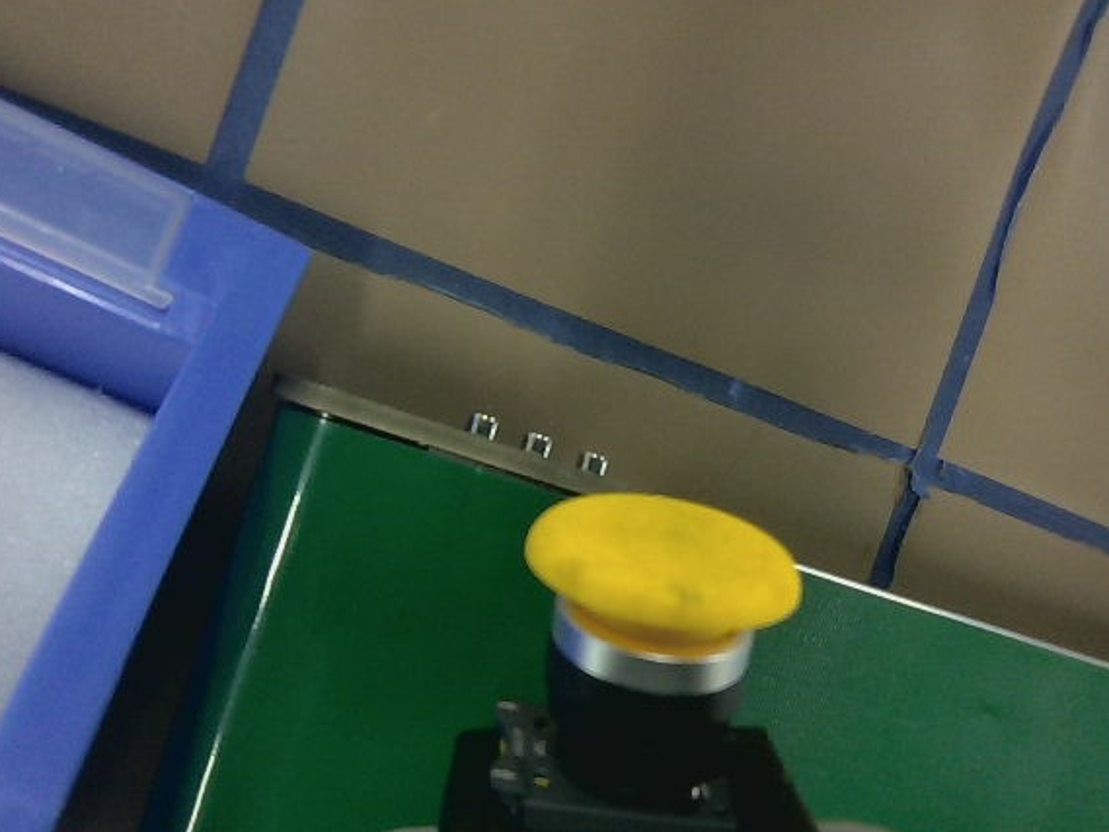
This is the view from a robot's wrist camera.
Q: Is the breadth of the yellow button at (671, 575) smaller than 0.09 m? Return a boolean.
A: True
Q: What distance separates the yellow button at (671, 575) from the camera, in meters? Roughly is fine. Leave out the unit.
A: 0.14
